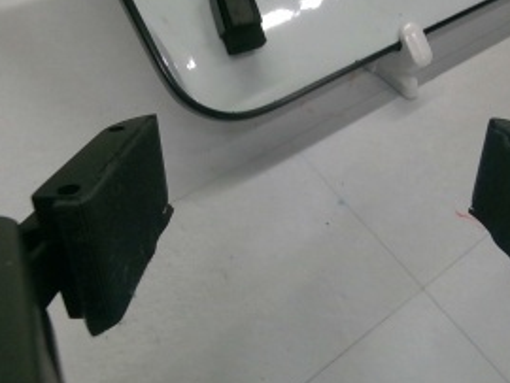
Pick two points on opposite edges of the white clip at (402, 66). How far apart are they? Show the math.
Physical size ~ 3.0 cm
Endpoints: (390, 83), (424, 38)
Size in the image = sqrt((424 - 390)**2 + (83 - 38)**2) = 56 px
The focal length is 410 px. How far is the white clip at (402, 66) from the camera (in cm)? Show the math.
Distance = focal length * physical size / size in the image = 410 * 3.0 / 56 = 22.0 cm
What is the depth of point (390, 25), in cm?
19.7
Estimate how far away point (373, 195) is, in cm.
18.4
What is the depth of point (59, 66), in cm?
22.7
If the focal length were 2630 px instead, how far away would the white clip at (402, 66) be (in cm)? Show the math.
Distance = focal length * physical size / size in the image = 2630 * 3.0 / 56 = 140.9 cm
